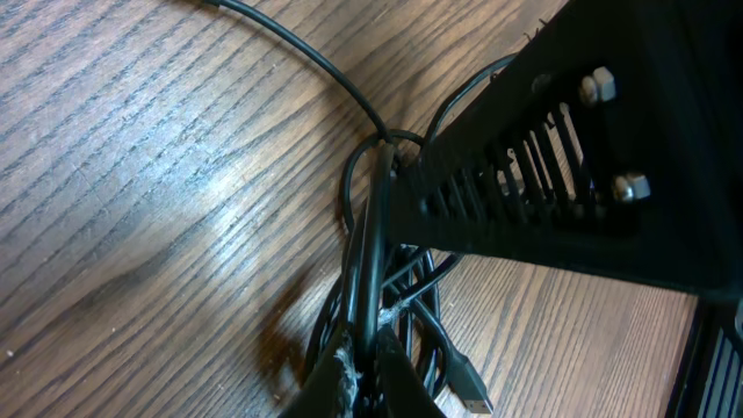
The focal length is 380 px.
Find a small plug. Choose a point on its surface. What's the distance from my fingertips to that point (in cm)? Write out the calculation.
Where the fingertips would meet: pixel (368, 343), depth ~ 9.5 cm
Small plug: pixel (466, 382), depth ~ 19.5 cm
Ahead = object depth - fingertip depth = 19.5 - 9.5 = 10.0 cm
Right of the fingertips ~ 5.0 cm
Down from the fingertips ~ 5.6 cm
Distance = sqrt(ahead**2 + right**2 + down**2) = sqrt(10.0**2 + 5.0**2 + 5.6**2) = 12.5 cm
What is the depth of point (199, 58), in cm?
14.9
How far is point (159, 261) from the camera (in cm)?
13.6
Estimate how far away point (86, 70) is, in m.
0.130
